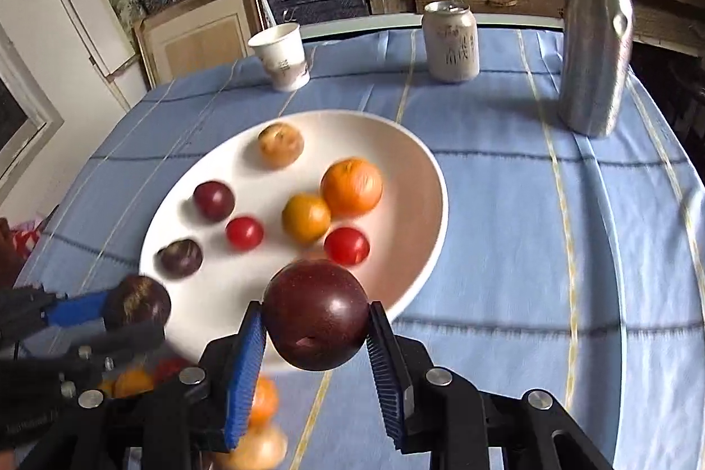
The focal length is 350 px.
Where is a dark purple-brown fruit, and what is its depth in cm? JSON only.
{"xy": [313, 303], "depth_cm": 11.1}
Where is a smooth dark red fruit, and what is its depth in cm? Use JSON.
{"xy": [213, 197], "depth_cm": 29.4}
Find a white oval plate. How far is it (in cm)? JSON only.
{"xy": [406, 227], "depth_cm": 24.7}
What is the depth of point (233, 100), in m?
0.493
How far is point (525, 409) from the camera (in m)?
0.063
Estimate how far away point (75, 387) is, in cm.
11.0
